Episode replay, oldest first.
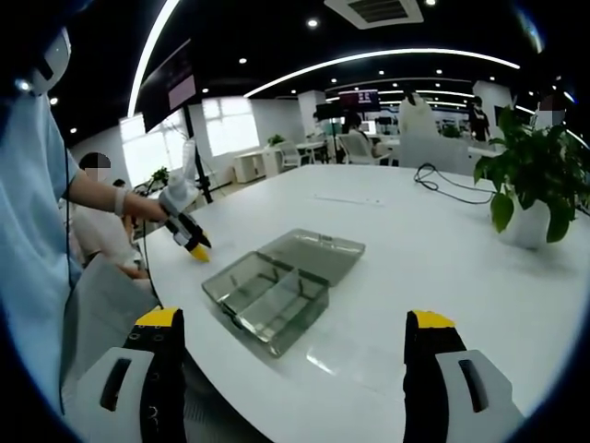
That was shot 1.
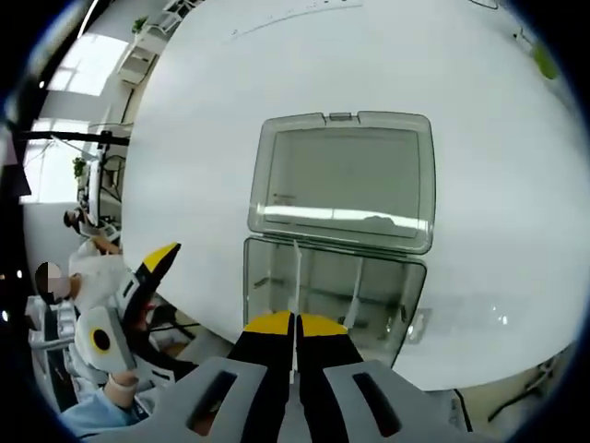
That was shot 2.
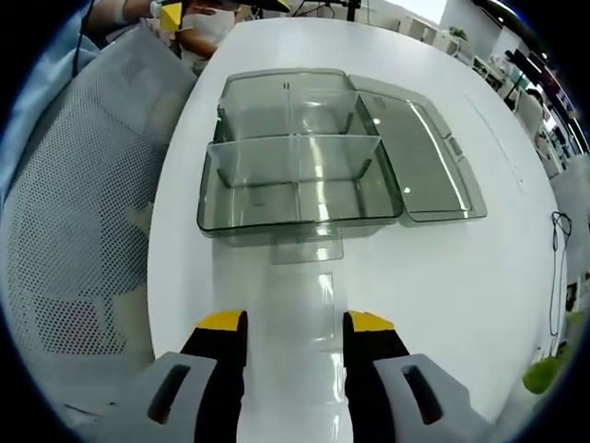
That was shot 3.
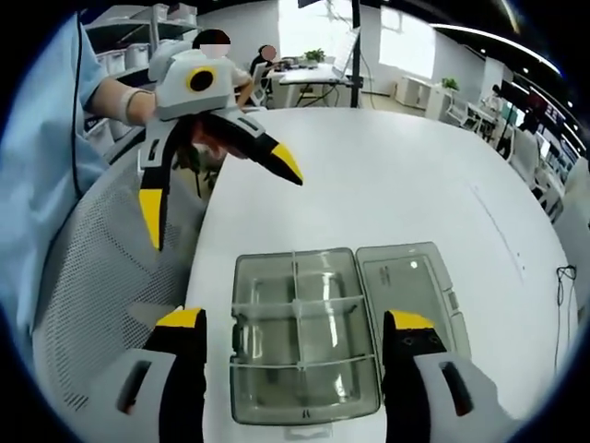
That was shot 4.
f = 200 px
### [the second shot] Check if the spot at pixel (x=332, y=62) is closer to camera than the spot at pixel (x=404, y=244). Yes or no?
no

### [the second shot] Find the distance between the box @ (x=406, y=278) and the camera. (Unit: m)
0.16 meters

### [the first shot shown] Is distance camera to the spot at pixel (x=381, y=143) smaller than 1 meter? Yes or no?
no

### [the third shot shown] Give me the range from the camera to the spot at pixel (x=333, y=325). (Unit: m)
0.12 meters

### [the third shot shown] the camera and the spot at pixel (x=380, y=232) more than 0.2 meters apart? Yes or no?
no

